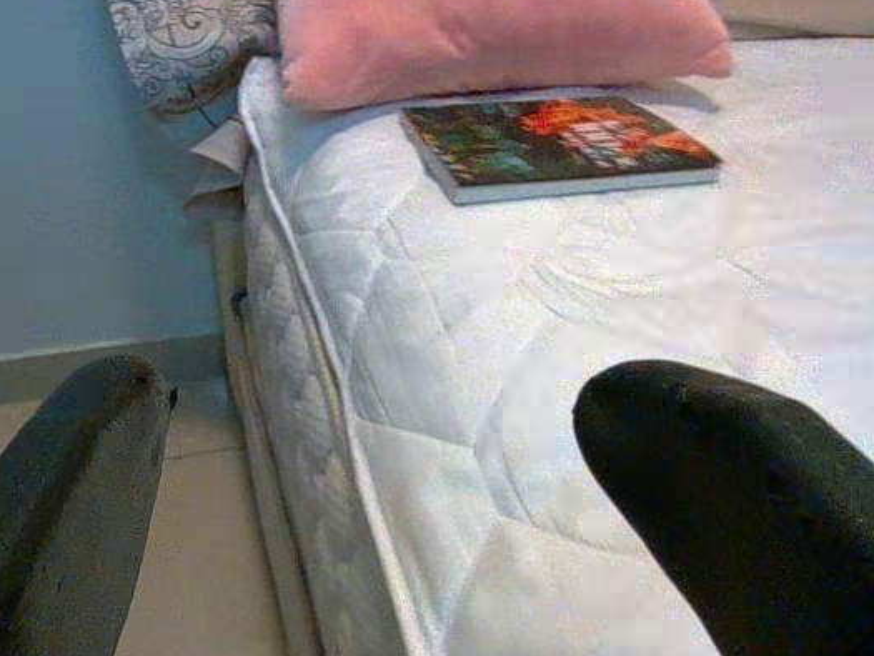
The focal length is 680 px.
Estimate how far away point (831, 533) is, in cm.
6.1
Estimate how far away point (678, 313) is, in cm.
35.6
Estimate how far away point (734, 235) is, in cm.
42.2
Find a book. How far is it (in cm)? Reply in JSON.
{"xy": [558, 144], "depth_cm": 50.4}
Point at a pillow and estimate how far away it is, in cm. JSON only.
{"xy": [476, 2], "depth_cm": 54.6}
